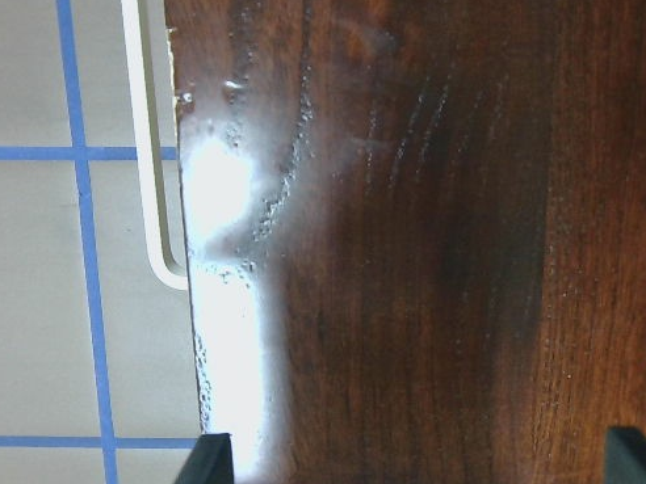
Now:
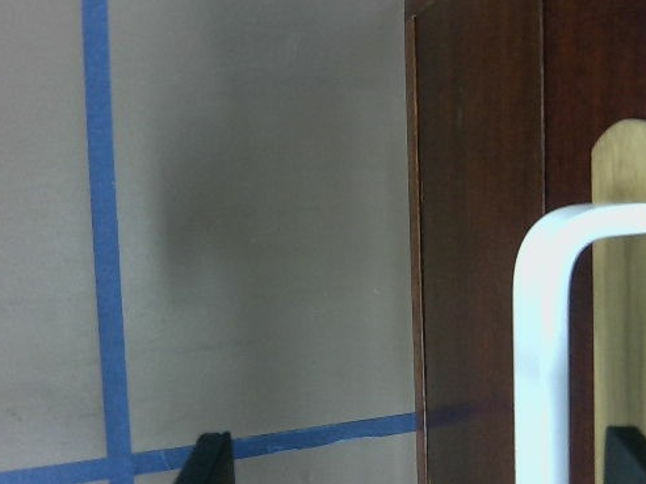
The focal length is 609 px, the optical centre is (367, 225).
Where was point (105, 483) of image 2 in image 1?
[72, 163]
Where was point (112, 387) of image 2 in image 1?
[73, 104]
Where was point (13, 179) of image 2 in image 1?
out of view
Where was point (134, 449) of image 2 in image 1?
[87, 144]
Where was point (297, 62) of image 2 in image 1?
out of view
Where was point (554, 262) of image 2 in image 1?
out of view
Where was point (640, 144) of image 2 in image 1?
out of view
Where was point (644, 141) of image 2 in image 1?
out of view
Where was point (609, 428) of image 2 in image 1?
on the gripper
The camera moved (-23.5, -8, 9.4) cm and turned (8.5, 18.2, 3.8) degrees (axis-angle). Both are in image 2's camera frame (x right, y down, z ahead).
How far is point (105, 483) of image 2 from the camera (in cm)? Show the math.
Match in image 1: (72, 163)
Lens distortion: small
Without the rotation = (72, 163) rotated by (-8.5, -18.2, -3.8) degrees = (-222, 282)
Shift in x = -222 − 105 = -327 px
Pixels from centre = -222 − 367 = -589 px
Depth = (focal length × move right − pixels from centre × move ahead) / shift = (609 × (-23.5) − (-589) × 9.4) / (-327) = (-14311.5 − (-5536.6)) / (-327) = -8774.9 / (-327) = 26.8 cm
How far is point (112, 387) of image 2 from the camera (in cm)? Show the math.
Match in image 1: (73, 104)
Lens distortion: small
Without the rotation = (73, 104) rotated by (-8.5, -18.2, -3.8) degrees = (-218, 210)
Shift in x = -218 − 112 = -330 px
Pixels from centre = -218 − 367 = -585 px
Depth = (focal length × move right − pixels from centre × move ahead) / shift = (609 × (-23.5) − (-585) × 9.4) / (-330) = (-14311.5 − (-5499)) / (-330) = -8812.5 / (-330) = 26.7 cm
